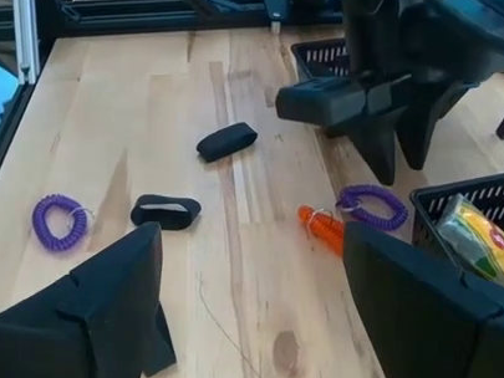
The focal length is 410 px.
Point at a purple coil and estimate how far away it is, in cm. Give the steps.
Location: (57, 245)
Edge pixels: (32, 222), (86, 222)
Apparent span = 86 - 32 = 54 px
True span ≈ 4.5 cm
Distance = focal length × true span / apparent span = 410 × 4.5 / 54 = 34.2 cm
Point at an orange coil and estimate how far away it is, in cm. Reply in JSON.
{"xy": [326, 228], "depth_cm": 32.5}
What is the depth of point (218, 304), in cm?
29.4
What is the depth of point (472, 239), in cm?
27.1
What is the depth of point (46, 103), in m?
0.462
